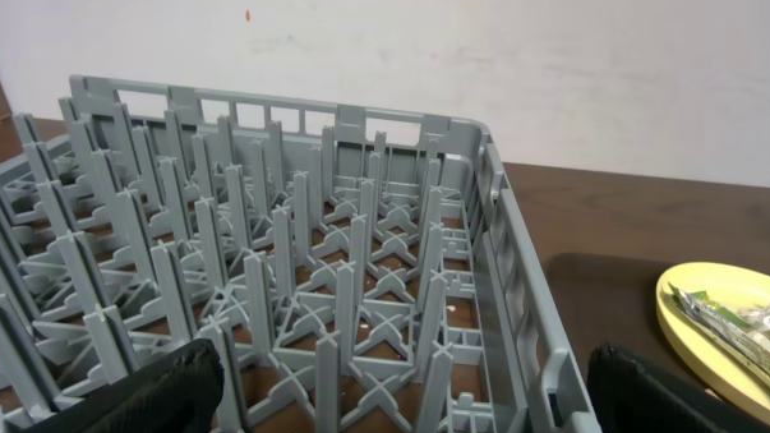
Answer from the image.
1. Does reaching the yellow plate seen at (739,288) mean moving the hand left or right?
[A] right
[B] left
A
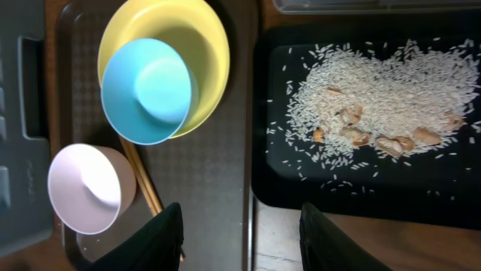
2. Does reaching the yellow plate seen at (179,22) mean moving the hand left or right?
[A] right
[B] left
B
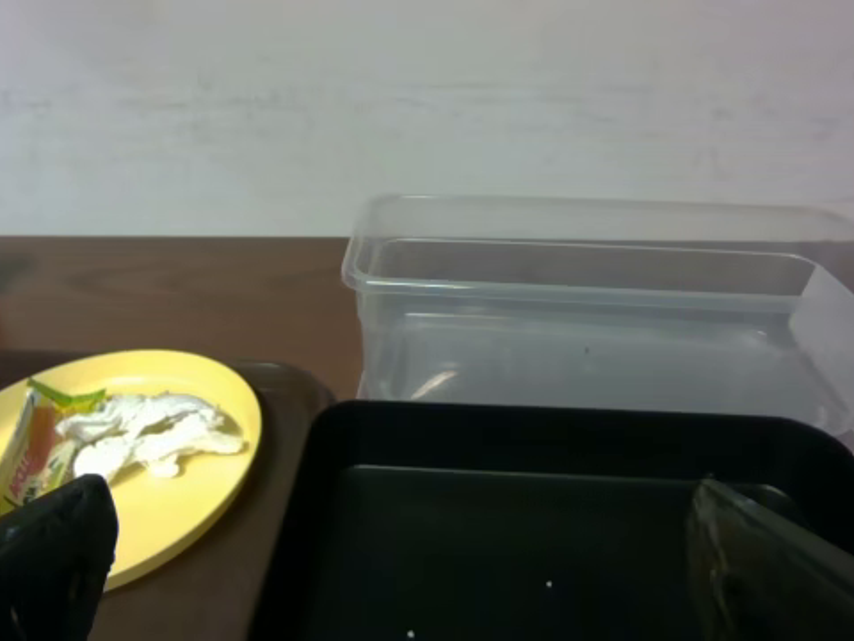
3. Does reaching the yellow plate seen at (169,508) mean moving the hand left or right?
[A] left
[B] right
A
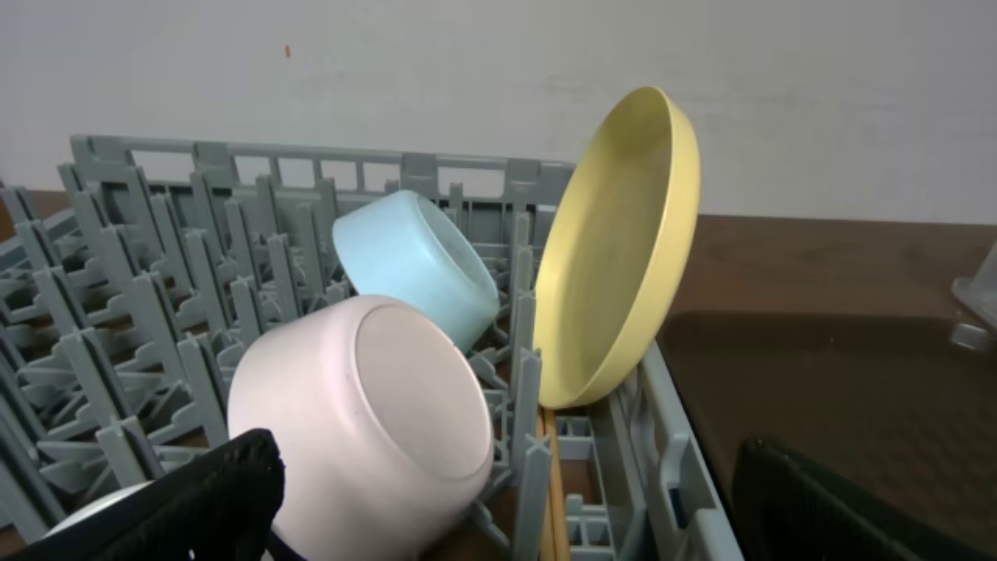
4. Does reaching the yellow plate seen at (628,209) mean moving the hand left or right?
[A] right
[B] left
A
